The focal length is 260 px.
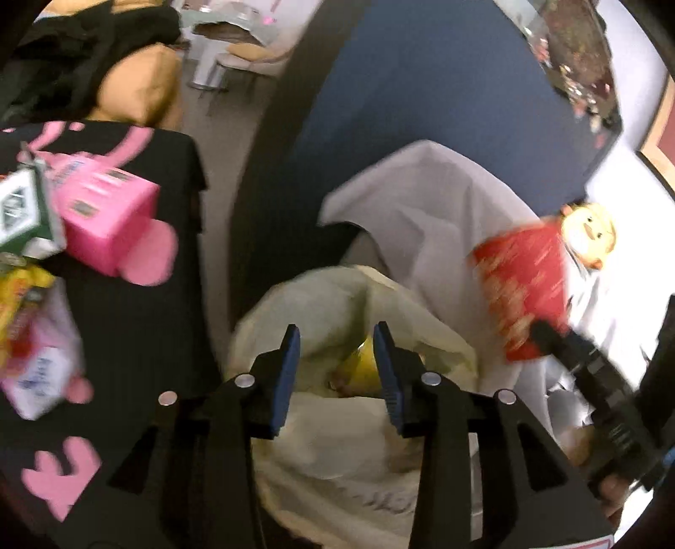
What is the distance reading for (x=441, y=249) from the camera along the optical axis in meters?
0.281

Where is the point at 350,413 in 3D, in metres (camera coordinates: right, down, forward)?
(0.011, 0.095, 0.154)

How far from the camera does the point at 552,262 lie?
0.118m

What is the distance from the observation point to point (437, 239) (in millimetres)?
290

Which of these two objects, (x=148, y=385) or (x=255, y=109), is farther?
(x=255, y=109)

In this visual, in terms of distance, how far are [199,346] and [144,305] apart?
54 mm

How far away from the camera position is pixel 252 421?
0.062 m

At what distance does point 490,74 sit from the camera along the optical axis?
0.254m

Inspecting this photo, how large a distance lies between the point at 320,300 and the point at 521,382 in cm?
26.6

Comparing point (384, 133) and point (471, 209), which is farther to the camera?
point (384, 133)

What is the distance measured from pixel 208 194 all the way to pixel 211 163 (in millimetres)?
292

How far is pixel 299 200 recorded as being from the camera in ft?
1.262

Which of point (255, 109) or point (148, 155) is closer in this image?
point (148, 155)

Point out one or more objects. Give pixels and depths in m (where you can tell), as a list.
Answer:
- trash bag (337, 443): 0.142 m
- black table (139, 320): 0.146 m
- green-white carton (21, 215)
- white packet (38, 380)
- cup (523, 291): 0.126 m
- pink box (105, 215)

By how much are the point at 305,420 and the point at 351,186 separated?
328 millimetres

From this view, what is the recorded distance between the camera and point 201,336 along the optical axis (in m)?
0.178

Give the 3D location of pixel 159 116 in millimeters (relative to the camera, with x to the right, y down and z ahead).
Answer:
(-293, -256, 301)

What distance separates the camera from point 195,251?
0.225 meters
